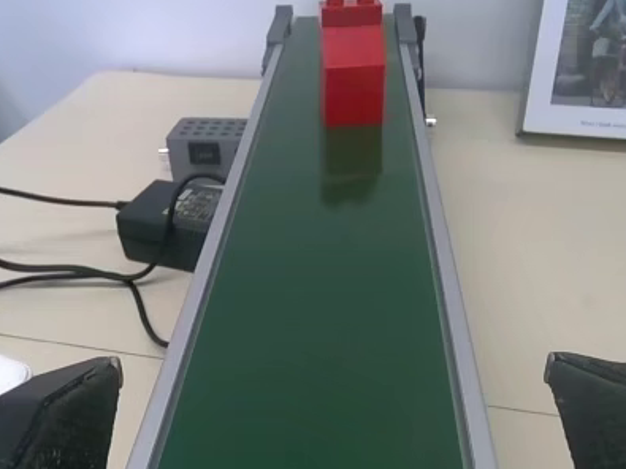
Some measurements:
Question: What's the red block near column 354, row 54's width, in centimetres?
Answer: Looks like 3.3 cm.

